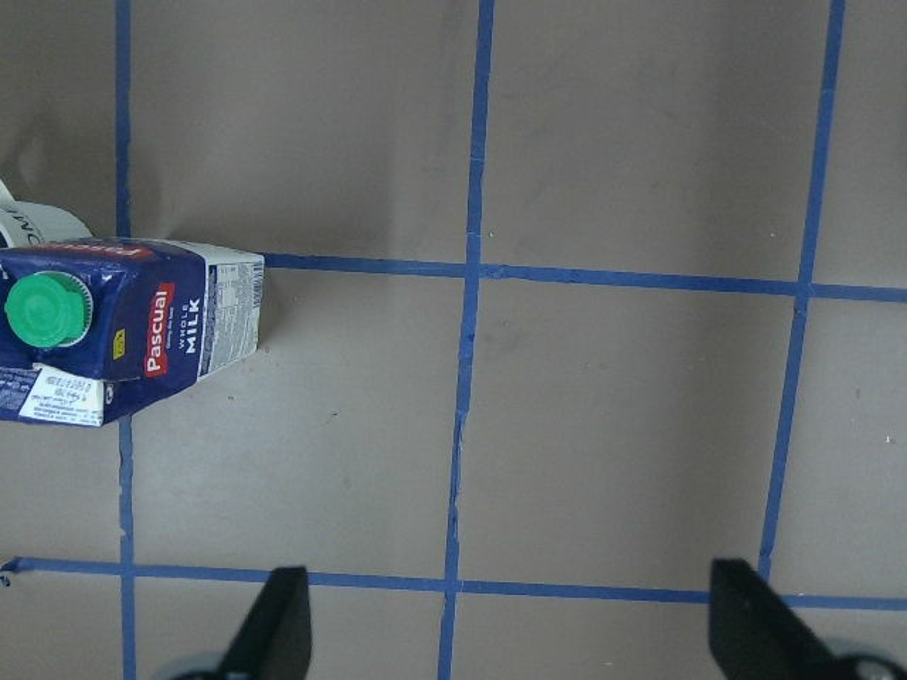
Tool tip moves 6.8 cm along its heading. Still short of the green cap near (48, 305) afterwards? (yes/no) yes
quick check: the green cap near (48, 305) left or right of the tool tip left
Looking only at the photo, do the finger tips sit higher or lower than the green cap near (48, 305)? lower
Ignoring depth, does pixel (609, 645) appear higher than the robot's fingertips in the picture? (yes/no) no
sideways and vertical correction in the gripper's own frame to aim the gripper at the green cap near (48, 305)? 18.0 cm left, then 5.9 cm up
